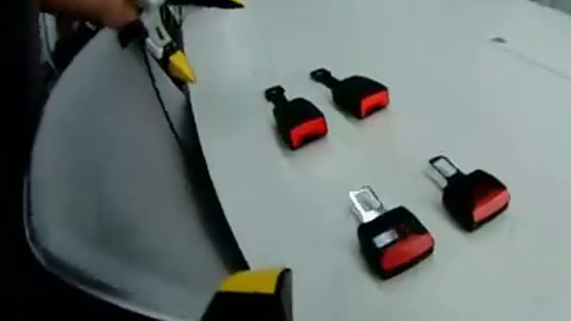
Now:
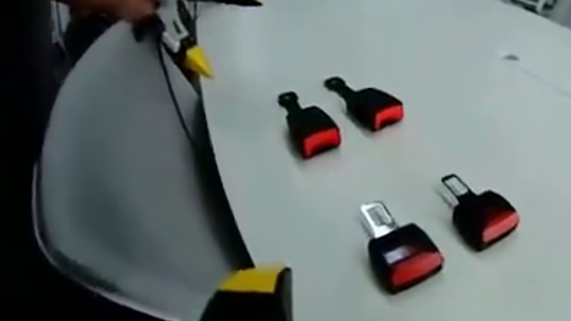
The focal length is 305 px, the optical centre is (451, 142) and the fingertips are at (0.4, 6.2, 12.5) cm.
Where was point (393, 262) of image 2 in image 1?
[383, 246]
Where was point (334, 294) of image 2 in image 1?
[324, 282]
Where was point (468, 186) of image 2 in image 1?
[456, 166]
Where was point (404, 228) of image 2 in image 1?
[393, 211]
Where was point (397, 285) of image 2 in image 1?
[388, 270]
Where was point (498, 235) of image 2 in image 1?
[489, 214]
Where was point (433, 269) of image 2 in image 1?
[424, 252]
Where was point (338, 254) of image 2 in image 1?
[328, 242]
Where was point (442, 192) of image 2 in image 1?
[430, 174]
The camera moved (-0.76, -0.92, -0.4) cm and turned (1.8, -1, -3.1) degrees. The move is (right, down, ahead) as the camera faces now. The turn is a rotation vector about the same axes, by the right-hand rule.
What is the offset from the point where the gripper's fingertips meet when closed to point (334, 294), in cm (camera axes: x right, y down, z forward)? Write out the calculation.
In image 1: (324, 282)
Lens distortion: too large to triangulate
Depth by eye ≈ 20.5 cm
Right of the camera ≈ -9.2 cm
Down from the camera ≈ 11.9 cm
Offset = (right, down, depth) - fingertips = (-9.2, 11.9, 20.5) - (0.4, 6.2, 12.5) = (-9.6, 5.7, 8.0) cm
Would closing now pinch that exact spot? no
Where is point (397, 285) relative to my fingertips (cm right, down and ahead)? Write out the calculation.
In image 1: (388, 270)
Lens distortion: too large to triangulate
Depth by eye ≈ 21.1 cm
Right of the camera ≈ -4.1 cm
Down from the camera ≈ 10.9 cm
Offset = (right, down, depth) - fingertips = (-4.1, 10.9, 21.1) - (0.4, 6.2, 12.5) = (-4.5, 4.7, 8.6) cm
Would closing now pinch that exact spot? no
